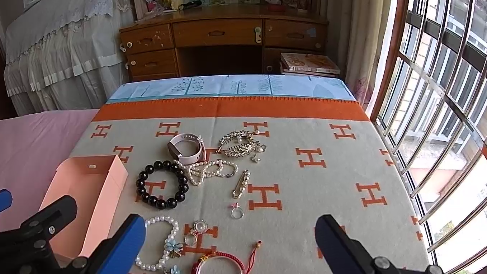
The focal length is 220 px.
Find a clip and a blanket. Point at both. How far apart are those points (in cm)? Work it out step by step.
Clip: pixel (241, 183), depth ≈ 32.3 cm
Blanket: pixel (337, 187), depth ≈ 30.6 cm
Difference in the image plane ≈ 14.8 cm
Depth difference = 32.3 − 30.6 = 1.7 cm
Straight-line distance = √(difference in the image plane² + depth difference²) = √(14.8² + 1.7²) = 14.9 cm
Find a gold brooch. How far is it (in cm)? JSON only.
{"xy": [242, 144], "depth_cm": 38.1}
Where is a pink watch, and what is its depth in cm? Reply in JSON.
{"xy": [186, 148], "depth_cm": 38.4}
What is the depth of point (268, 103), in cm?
46.5
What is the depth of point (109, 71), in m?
1.170
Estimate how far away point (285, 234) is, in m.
0.263
